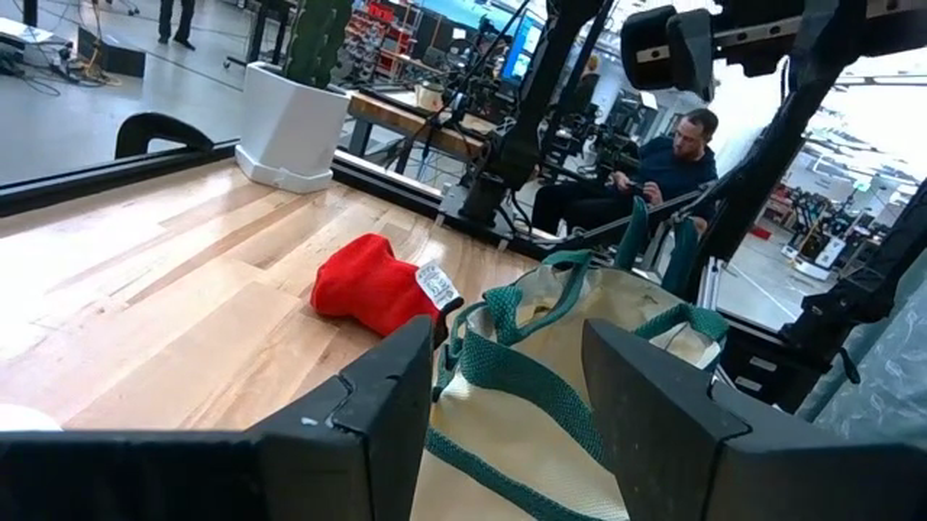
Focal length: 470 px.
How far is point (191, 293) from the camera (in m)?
0.373
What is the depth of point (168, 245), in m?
0.420
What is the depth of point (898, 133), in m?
3.455
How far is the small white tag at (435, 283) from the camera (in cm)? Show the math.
Physical size ≈ 3.7 cm
Edges: (422, 267), (449, 301)
Size in the image = sqrt((449 - 422)^2 + (301 - 267)^2) = 43 px
Depth = focal length * physical size / size in the image = 470 * 3.7 / 43 = 40.4 cm
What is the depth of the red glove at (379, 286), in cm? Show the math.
Physical size ≈ 7.2 cm
Edges: (366, 326), (392, 251)
Size in the image = sqrt((392 - 366)^2 + (326 - 251)^2) = 79 px
Depth = focal length * physical size / size in the image = 470 * 7.2 / 79 = 42.8 cm
